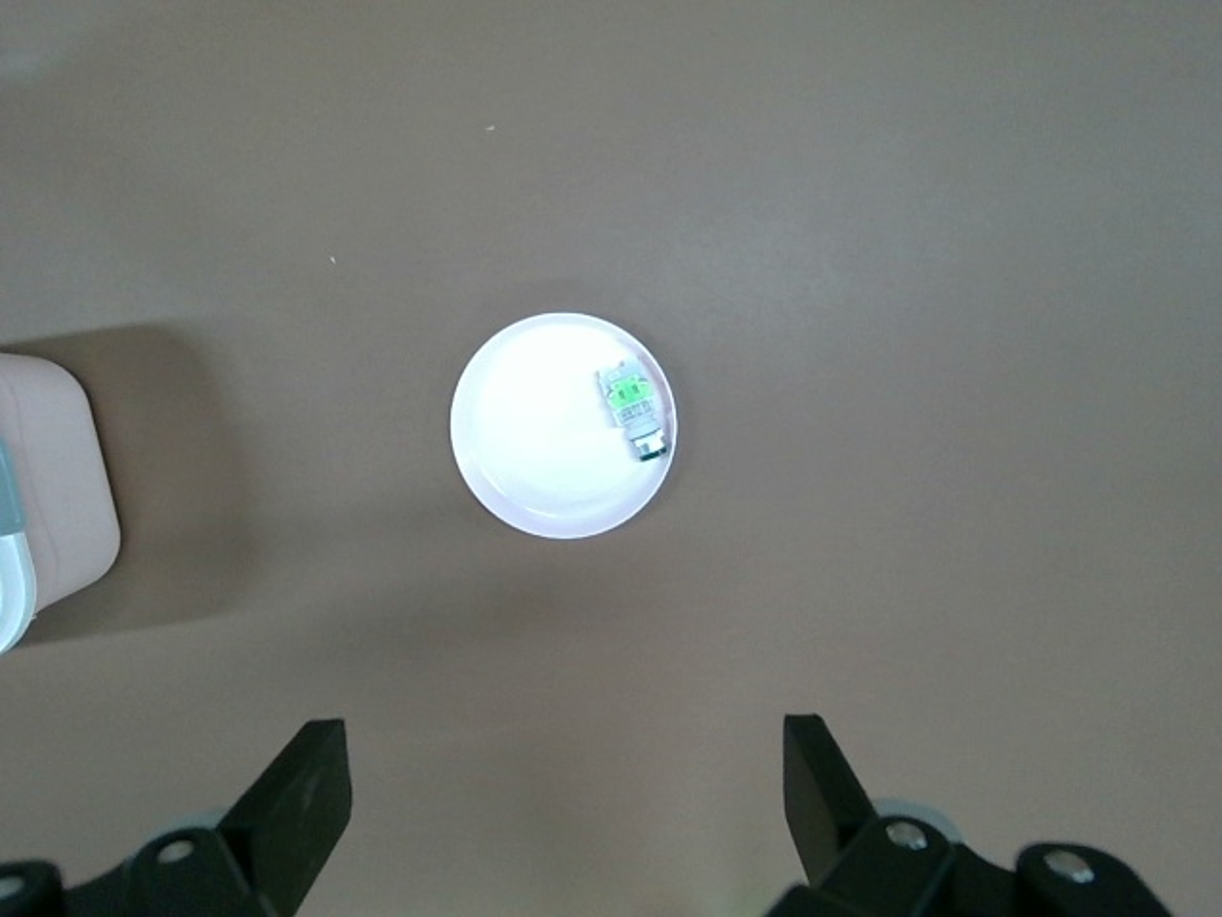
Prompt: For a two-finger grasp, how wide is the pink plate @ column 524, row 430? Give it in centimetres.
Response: 18.5

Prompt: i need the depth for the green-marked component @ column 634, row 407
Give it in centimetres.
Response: 58.6

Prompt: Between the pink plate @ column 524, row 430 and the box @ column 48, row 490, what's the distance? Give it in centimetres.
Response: 35.4

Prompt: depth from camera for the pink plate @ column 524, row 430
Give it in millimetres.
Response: 618

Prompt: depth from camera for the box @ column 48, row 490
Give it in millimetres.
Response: 540

